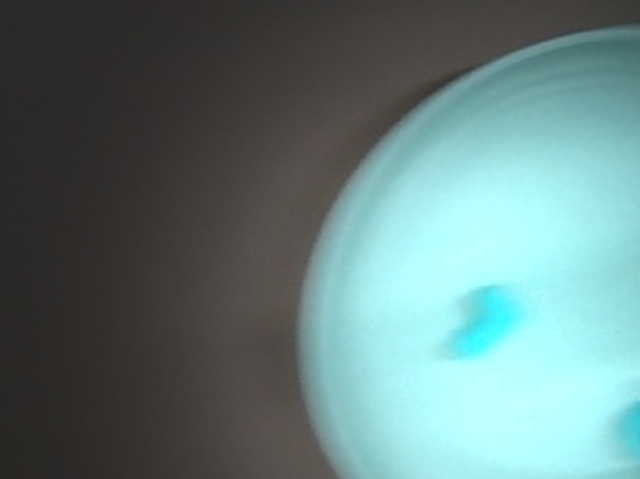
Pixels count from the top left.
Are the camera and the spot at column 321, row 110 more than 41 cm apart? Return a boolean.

false

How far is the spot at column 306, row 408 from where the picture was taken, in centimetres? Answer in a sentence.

Looking through the camera, the spot at column 306, row 408 is about 35.3 cm away.

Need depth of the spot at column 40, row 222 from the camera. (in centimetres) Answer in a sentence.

Along the camera's viewing axis, the spot at column 40, row 222 is 33.0 cm out.

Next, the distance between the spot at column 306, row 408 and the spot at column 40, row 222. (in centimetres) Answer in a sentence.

The vector from the spot at column 306, row 408 to the spot at column 40, row 222 has a length of 11.7 cm.

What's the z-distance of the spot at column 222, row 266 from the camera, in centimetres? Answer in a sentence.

The spot at column 222, row 266 has a depth from the camera of 33.7 cm.

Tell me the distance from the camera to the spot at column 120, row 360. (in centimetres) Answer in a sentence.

The camera depth at the spot at column 120, row 360 is 34.5 cm.

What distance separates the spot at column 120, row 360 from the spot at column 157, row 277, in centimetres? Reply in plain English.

Straight-line distance, the spot at column 120, row 360 to the spot at column 157, row 277: 3.6 cm.

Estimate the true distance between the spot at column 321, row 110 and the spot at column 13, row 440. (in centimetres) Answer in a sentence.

Taking depth into account, the spot at column 321, row 110 and the spot at column 13, row 440 are 16.8 cm apart.

